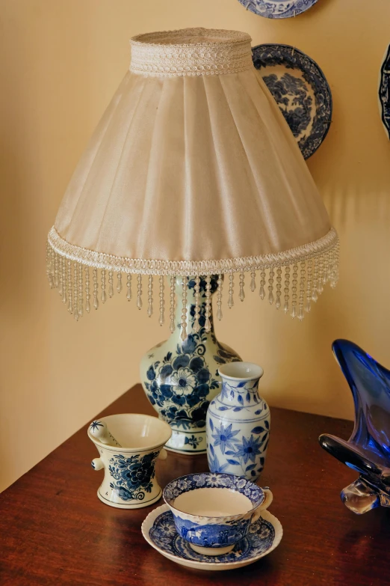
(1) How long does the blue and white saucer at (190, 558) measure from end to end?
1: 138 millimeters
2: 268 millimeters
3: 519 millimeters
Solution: 1
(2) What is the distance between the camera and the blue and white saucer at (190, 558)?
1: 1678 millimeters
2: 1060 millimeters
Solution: 2
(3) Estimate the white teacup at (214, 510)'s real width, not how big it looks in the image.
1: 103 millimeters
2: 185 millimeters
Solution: 1
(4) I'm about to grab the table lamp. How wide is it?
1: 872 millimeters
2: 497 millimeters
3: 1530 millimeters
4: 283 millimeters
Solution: 4
